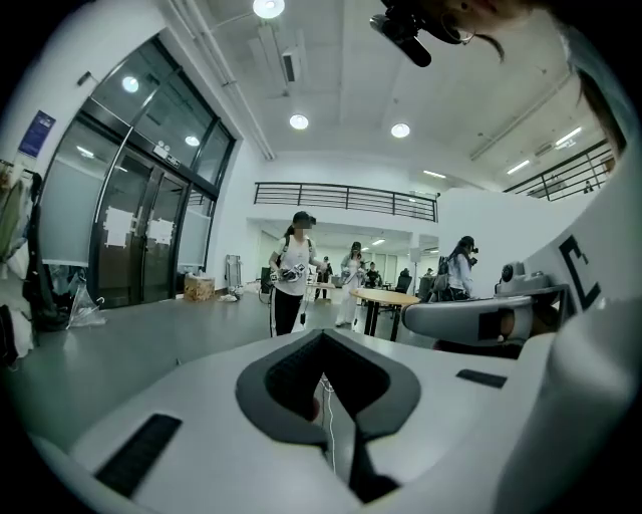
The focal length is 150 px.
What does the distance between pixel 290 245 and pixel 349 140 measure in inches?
185.93

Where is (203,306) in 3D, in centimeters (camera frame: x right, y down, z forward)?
(-227.7, 97.5, 240.6)

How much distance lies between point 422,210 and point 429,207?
313mm

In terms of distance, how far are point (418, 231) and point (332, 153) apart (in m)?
3.663

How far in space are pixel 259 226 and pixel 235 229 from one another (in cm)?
142.4

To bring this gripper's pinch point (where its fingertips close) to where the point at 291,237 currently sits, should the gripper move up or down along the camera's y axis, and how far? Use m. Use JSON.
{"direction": "up", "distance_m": 0.231}

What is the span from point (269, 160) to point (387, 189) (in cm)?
409.6

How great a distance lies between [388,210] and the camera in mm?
4305

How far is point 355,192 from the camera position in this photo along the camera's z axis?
434.6 cm

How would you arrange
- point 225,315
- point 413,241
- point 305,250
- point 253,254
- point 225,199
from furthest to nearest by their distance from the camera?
point 253,254
point 413,241
point 225,199
point 225,315
point 305,250

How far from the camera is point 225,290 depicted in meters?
3.636

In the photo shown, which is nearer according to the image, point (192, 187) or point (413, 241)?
point (192, 187)

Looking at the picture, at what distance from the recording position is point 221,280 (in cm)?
347.7

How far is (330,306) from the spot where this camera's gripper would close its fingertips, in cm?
412.2

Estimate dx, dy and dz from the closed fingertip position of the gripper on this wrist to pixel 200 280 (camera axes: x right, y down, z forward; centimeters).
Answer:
(-249.6, 45.0, 249.6)

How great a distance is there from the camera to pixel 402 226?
4.142 meters

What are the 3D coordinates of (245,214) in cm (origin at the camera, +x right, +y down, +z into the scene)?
(-233.3, -127.7, 426.8)

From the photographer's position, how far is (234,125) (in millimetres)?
2876

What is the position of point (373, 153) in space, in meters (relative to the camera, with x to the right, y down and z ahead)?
(1.645, -3.269, 4.138)

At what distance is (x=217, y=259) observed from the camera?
329.6cm

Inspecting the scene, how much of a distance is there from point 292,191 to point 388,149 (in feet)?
11.241

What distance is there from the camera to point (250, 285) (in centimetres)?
458.8

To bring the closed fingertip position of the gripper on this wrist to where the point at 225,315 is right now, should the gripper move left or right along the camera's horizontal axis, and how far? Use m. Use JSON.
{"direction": "left", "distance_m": 1.711}

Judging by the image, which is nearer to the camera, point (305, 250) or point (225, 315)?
point (305, 250)

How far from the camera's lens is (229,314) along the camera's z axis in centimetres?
238.4

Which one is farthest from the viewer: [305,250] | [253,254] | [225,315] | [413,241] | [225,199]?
[253,254]

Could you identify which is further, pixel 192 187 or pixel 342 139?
pixel 342 139
